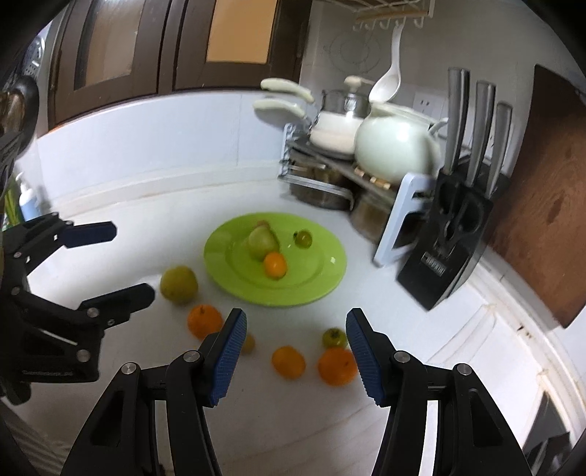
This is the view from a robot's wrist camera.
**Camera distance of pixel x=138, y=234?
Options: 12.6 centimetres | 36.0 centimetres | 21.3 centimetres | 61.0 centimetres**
36.0 centimetres

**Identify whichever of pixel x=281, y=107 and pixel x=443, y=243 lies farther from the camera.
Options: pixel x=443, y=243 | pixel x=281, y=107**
pixel x=281, y=107

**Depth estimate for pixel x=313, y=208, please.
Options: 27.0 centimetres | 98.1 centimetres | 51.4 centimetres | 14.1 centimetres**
51.4 centimetres

